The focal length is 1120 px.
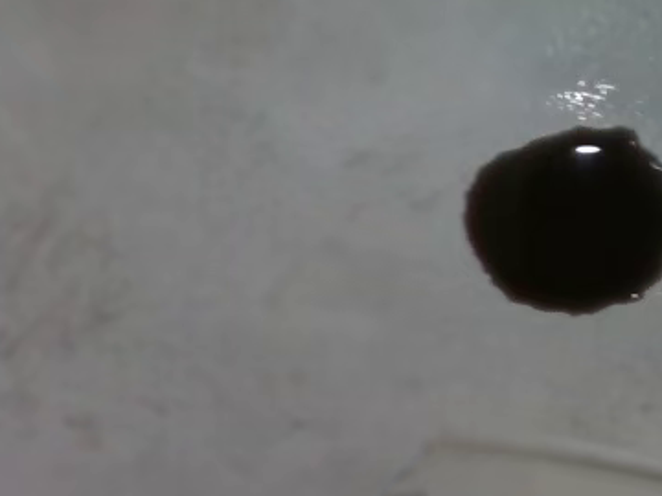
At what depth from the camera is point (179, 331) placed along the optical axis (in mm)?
286

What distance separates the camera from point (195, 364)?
0.28 m

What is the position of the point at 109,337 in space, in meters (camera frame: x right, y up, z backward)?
(-0.057, -0.023, -0.288)

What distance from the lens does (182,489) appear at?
26.7 cm

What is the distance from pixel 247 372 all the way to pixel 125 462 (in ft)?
0.12

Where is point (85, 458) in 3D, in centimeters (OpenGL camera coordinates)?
(-6.1, -5.2, -27.5)

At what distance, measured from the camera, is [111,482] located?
0.27 metres

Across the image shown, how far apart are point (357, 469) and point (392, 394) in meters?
0.02

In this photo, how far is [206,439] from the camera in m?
0.27

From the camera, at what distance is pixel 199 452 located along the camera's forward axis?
0.27 meters

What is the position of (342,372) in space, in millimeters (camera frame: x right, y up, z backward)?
(3, -31, -274)

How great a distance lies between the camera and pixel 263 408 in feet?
0.90

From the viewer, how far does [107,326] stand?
29.0 centimetres

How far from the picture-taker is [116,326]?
0.949ft

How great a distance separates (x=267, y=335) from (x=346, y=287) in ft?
0.08

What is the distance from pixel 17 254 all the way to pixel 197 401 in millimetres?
69
